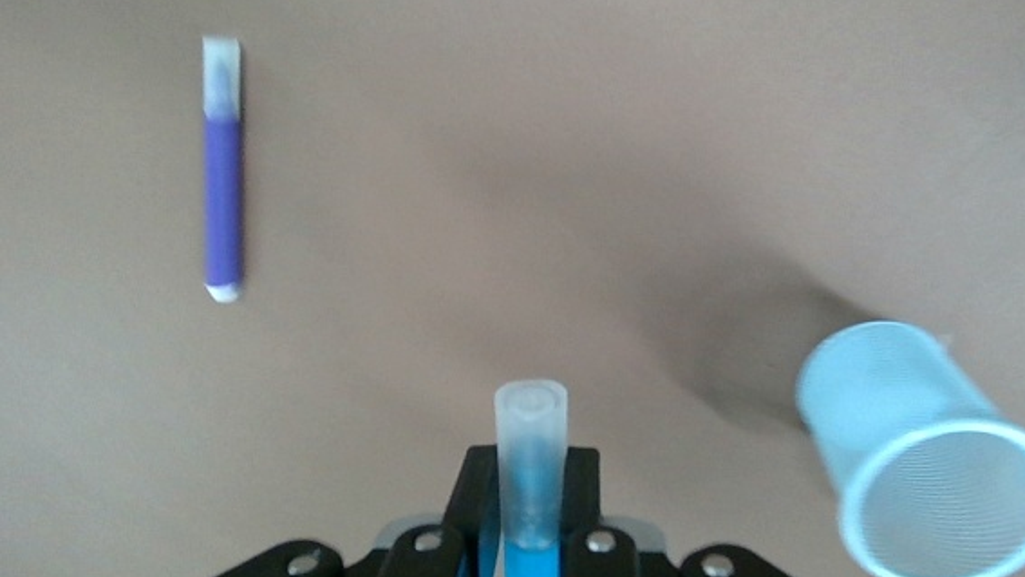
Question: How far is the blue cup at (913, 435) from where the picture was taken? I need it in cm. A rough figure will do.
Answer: 28 cm

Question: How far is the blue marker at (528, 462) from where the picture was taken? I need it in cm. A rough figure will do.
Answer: 14 cm

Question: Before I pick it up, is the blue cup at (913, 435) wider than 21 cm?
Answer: no

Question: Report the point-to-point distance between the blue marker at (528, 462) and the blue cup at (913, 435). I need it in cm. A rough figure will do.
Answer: 21 cm

